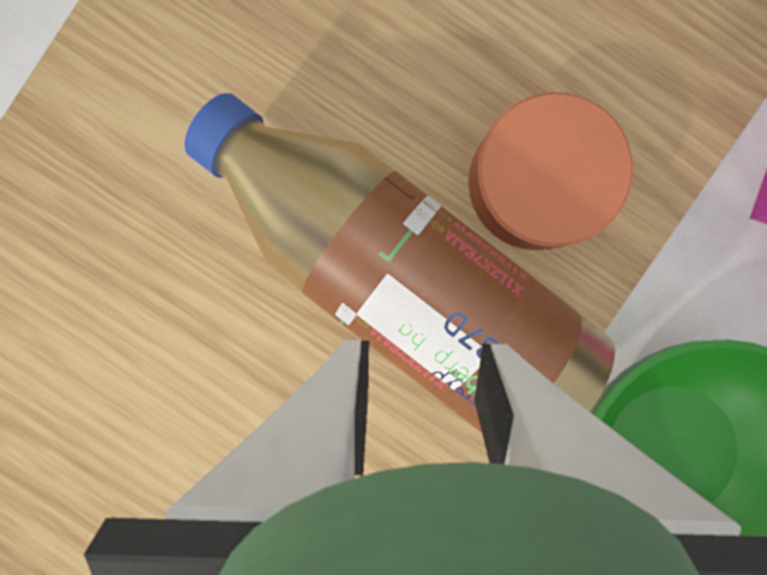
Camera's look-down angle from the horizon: 89°
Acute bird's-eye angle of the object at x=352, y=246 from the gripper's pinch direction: 36°
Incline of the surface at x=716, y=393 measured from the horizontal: 32°
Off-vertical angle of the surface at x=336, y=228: 86°
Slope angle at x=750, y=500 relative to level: 40°
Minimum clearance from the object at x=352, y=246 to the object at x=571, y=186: 1.0 centimetres
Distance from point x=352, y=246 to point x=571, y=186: 9.4 centimetres
